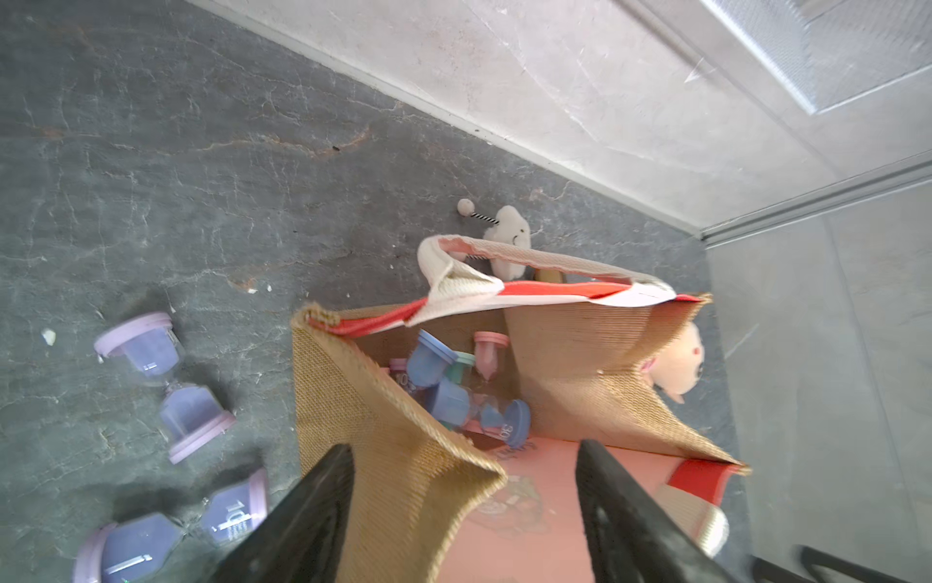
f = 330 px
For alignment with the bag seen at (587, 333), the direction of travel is right.
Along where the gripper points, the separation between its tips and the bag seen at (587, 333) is 0.152 metres.
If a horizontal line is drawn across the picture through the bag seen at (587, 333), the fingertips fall below it.
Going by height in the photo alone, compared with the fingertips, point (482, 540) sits lower.
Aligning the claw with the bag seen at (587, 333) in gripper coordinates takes 0.098 metres to the right and 0.066 metres down.
